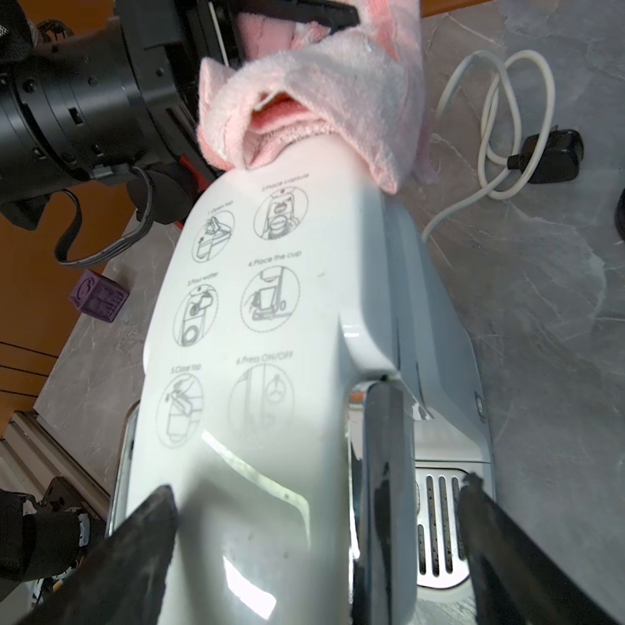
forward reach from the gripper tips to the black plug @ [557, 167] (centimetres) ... 27
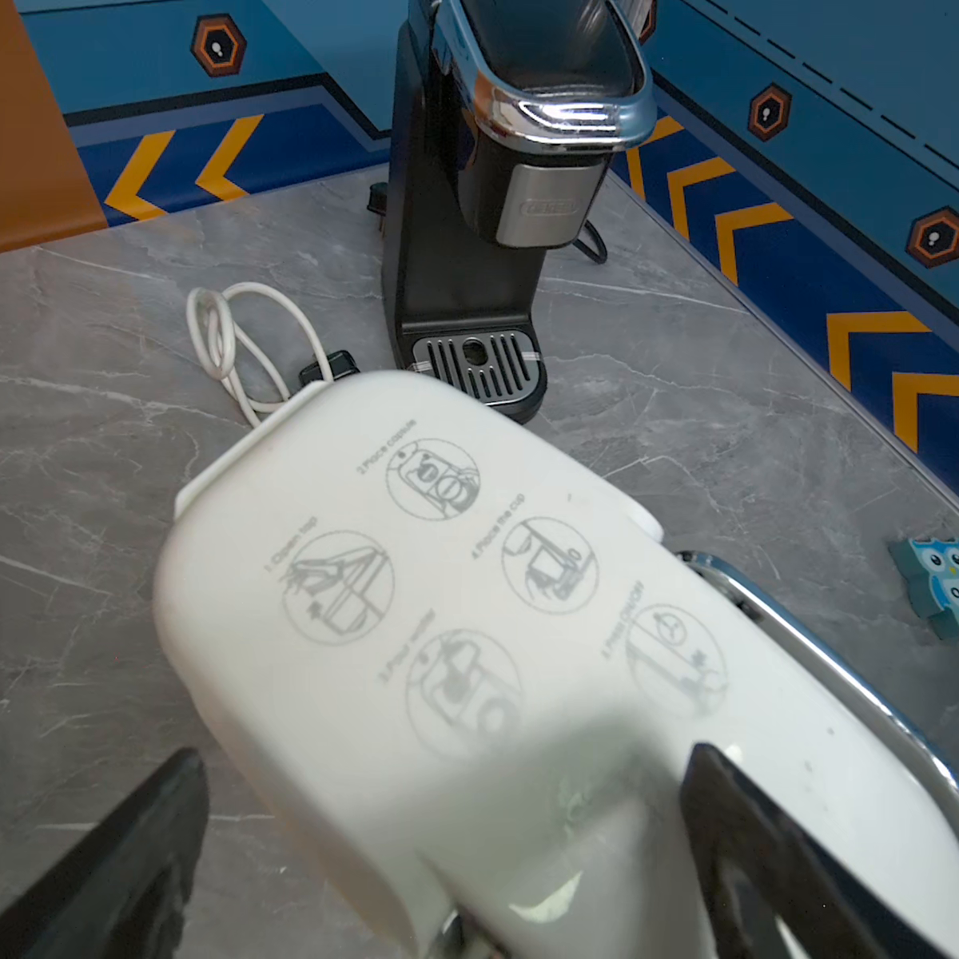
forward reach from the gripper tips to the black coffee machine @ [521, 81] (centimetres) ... 23
